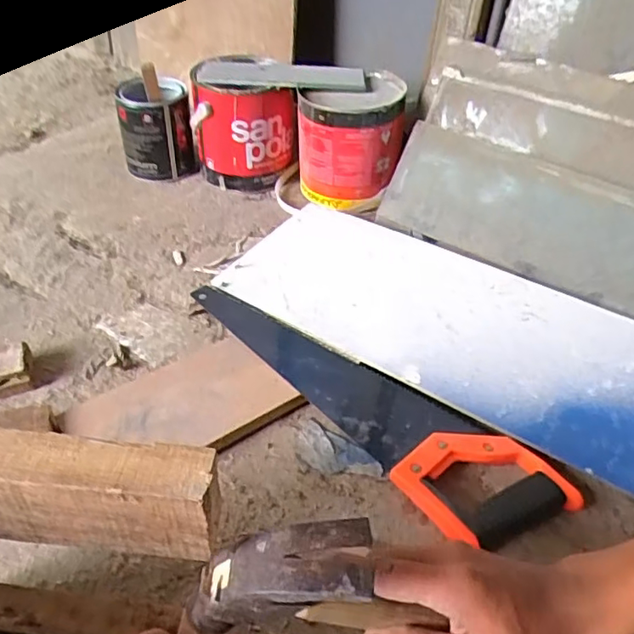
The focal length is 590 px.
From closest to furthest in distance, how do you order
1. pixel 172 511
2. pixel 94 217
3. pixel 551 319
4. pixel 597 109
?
pixel 172 511 → pixel 551 319 → pixel 597 109 → pixel 94 217

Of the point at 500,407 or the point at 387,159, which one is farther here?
the point at 387,159

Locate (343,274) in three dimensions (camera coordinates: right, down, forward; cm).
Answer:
(3.2, -5.2, 71.2)

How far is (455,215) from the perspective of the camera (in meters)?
0.793

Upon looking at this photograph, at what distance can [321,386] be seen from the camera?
0.593 metres

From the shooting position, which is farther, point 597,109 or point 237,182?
point 237,182

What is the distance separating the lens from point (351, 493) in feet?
1.743

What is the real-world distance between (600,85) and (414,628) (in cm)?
69.4

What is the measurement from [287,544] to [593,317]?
0.518 m

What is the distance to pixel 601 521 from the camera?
0.526 m

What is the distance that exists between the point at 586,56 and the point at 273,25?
1.482 ft

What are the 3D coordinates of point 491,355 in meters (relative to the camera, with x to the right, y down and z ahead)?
(0.186, 0.041, 0.630)

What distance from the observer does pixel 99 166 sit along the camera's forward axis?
92.3 cm

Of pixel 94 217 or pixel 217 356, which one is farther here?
pixel 94 217

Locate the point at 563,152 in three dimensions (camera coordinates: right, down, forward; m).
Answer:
(0.312, -0.208, 0.746)

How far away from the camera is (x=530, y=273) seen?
742mm

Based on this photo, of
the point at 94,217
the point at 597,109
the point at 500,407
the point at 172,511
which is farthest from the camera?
the point at 94,217

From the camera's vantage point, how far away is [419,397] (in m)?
0.600

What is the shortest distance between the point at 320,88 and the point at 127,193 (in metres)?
0.324

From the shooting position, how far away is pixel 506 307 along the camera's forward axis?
68.2 centimetres

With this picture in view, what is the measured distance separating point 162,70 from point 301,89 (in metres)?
0.445

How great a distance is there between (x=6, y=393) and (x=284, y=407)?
0.274 meters

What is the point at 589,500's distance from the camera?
0.537 m
